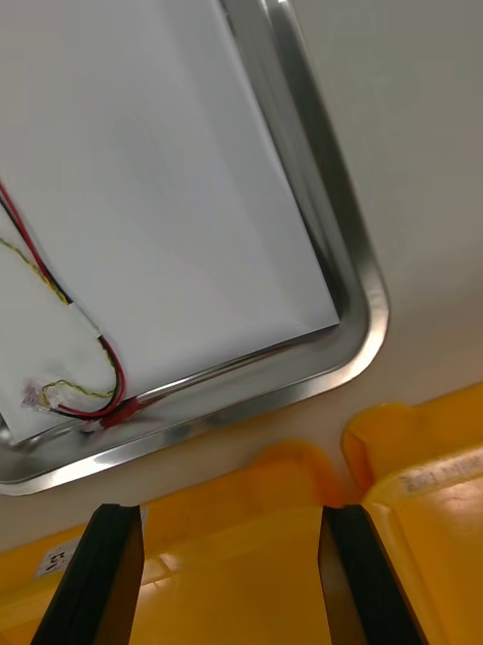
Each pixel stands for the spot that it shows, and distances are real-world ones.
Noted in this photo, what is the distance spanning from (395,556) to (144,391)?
0.510 feet

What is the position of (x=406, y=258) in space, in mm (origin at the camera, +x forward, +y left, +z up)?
(214, -87, 34)

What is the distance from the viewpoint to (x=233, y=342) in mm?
226

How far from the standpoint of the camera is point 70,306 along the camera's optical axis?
0.223m

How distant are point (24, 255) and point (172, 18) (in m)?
0.139

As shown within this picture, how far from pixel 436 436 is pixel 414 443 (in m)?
0.011

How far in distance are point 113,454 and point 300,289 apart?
13.6cm

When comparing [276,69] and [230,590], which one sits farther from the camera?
[230,590]

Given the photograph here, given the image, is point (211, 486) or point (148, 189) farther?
point (211, 486)

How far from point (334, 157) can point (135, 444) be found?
17.5 centimetres

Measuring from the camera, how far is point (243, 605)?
11.22 inches

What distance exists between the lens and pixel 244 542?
18.6cm

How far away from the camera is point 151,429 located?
219mm

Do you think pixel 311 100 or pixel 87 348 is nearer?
pixel 311 100

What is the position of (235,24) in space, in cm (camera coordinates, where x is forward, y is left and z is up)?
(18.0, 0.3, 13.5)

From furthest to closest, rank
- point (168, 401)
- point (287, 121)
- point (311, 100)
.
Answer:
point (168, 401)
point (287, 121)
point (311, 100)

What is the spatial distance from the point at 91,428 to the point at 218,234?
0.137 meters

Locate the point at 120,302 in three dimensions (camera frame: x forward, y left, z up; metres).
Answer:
(0.222, 0.067, 0.011)

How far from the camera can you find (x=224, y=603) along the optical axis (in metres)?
0.285

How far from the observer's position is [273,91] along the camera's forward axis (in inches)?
7.21

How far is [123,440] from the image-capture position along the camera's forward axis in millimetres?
220

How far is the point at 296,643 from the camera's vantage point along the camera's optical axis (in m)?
0.294

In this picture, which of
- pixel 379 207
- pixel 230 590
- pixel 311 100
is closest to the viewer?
pixel 311 100
